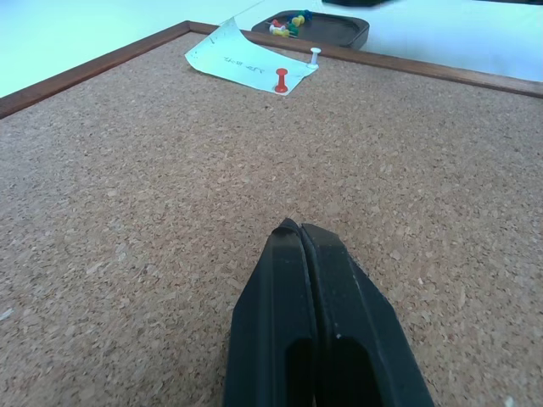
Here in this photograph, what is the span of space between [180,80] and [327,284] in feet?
0.634

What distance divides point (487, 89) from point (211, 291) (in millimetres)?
211

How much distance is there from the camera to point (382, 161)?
0.502ft

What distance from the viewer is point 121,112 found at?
187 millimetres

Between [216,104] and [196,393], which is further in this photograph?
[216,104]

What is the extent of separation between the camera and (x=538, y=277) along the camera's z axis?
10.8 centimetres

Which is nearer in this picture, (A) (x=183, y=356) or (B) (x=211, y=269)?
(A) (x=183, y=356)

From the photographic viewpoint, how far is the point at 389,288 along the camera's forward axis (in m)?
0.106

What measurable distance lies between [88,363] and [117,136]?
0.380 ft

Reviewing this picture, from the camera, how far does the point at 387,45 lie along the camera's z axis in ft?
0.963

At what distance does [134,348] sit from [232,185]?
0.237ft

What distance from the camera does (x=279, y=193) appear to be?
137mm

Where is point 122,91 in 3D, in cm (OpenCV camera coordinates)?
(-9.2, -7.3, 20.6)

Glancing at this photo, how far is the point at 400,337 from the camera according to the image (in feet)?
0.209

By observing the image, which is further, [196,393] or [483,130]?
[483,130]

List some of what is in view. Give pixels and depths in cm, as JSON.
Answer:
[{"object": "red pushpin", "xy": [280, 82], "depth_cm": 20.3}, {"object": "white pushpin", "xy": [315, 57], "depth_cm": 23.2}]

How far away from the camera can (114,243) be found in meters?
0.119

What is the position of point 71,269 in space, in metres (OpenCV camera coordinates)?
(-0.067, 0.020, 0.111)
